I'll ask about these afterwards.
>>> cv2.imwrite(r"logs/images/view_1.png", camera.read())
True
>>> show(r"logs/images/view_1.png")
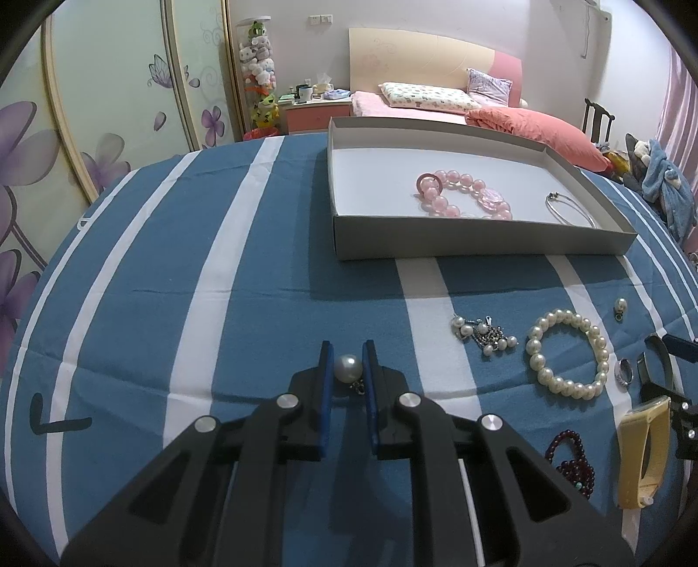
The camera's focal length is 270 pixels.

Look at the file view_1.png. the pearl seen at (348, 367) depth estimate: 11 centimetres
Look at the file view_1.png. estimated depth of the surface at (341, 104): 148 centimetres
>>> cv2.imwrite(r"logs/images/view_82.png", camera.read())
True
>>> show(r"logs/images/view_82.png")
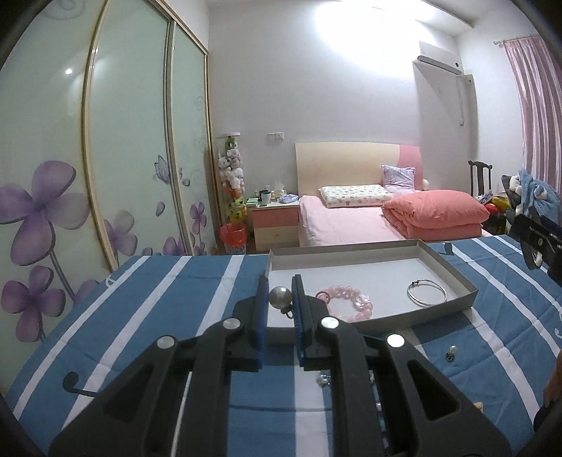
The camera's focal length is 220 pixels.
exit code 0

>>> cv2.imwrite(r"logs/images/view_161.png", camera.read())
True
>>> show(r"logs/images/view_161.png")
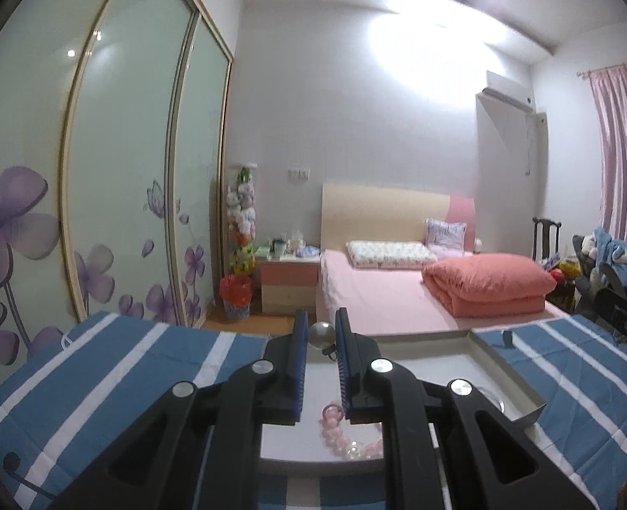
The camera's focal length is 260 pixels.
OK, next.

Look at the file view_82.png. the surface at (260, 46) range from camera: 171 centimetres
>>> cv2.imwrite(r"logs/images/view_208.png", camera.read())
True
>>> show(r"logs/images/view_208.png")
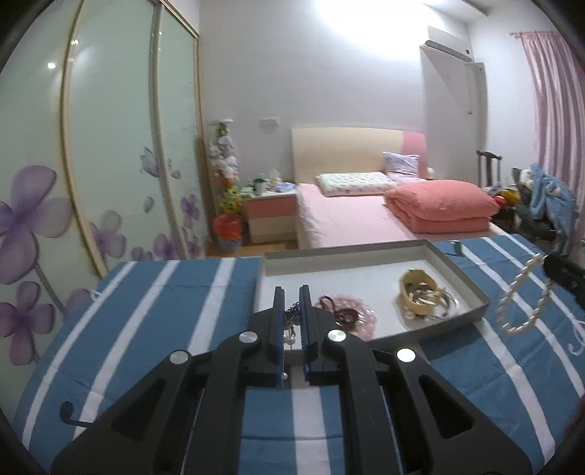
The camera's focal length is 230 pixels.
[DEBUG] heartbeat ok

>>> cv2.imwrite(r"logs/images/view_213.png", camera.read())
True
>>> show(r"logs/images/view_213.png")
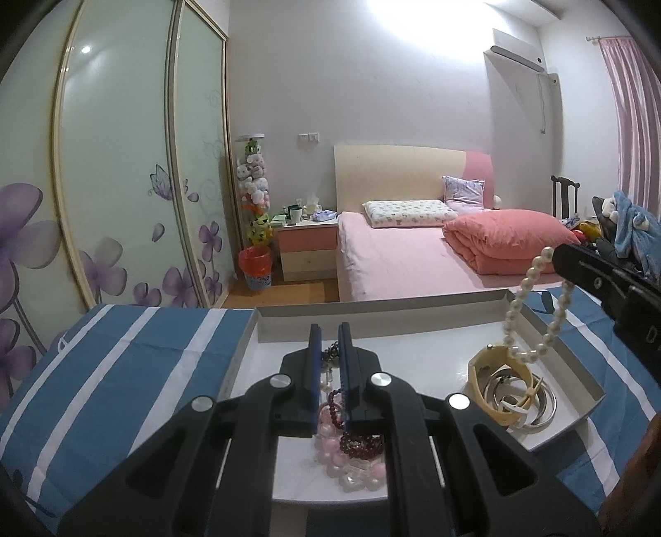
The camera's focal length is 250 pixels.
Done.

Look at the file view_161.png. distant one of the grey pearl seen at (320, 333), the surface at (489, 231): The surface at (489, 231)
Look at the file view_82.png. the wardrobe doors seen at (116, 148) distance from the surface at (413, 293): 122 centimetres
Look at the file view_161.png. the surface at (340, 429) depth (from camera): 22 centimetres
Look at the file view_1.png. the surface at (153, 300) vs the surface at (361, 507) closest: The surface at (361, 507)
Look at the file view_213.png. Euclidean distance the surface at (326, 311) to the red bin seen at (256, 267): 160 centimetres
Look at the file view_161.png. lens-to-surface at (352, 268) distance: 178 centimetres
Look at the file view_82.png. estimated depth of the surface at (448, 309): 22 centimetres
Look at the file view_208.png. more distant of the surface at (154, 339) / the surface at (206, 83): The surface at (206, 83)
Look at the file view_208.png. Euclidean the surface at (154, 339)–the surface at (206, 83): 232 centimetres
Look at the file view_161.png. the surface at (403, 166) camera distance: 210 centimetres
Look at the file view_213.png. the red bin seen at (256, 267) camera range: 179 centimetres
